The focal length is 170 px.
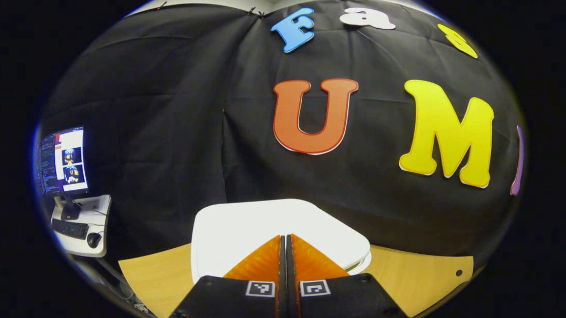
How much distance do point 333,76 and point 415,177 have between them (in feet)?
1.42

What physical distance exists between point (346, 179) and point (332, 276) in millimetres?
436

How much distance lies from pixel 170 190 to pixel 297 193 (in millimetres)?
607

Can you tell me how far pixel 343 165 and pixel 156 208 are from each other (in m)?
0.88

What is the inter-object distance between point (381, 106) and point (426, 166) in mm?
231

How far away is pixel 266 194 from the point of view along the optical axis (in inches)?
26.52

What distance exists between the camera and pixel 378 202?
1.357 ft

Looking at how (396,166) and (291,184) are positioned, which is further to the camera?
(291,184)

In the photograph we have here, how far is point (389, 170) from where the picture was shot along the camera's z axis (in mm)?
390

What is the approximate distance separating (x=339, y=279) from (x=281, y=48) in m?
0.80

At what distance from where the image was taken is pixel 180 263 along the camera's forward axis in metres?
0.34

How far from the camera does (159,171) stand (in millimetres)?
605

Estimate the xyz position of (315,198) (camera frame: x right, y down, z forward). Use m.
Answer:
(0.111, 0.154, 0.538)

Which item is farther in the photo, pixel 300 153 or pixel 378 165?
pixel 300 153

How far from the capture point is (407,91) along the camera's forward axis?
327mm

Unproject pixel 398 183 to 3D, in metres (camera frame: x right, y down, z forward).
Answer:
(0.327, 0.071, 0.374)

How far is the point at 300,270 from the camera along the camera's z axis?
7.8cm

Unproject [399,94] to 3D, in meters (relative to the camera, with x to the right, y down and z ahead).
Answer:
(0.327, -0.219, 0.346)

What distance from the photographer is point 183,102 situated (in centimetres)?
60.2

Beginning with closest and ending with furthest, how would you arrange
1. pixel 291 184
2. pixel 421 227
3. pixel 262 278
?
1. pixel 262 278
2. pixel 421 227
3. pixel 291 184

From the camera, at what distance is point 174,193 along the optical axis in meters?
0.66

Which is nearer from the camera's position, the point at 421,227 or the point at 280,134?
the point at 421,227

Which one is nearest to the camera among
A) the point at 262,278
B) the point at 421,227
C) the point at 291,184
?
the point at 262,278
